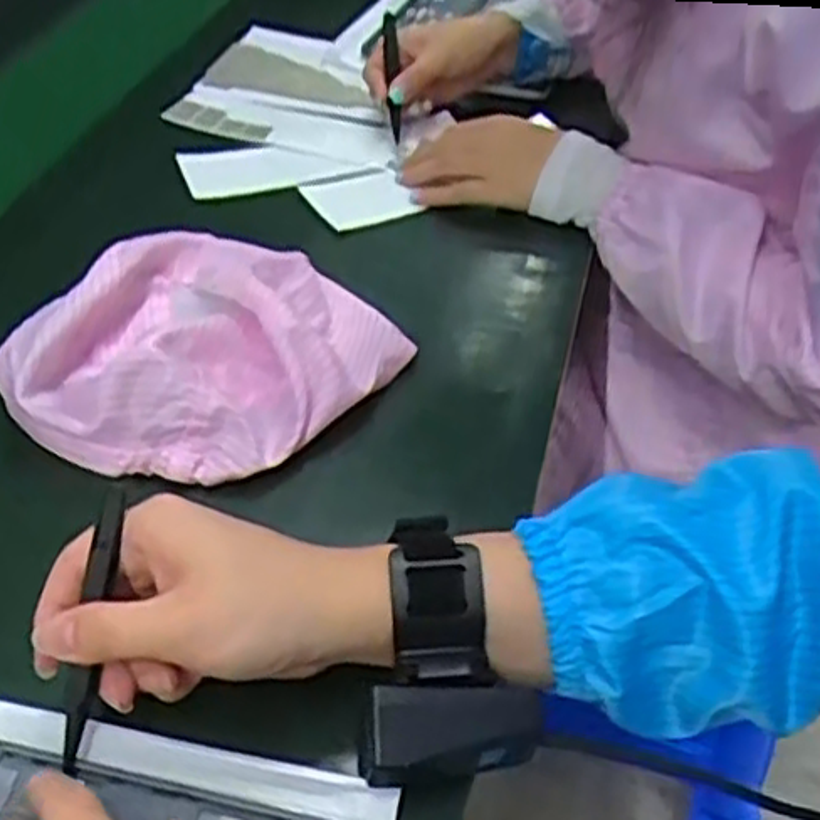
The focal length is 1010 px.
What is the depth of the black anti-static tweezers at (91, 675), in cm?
38.6
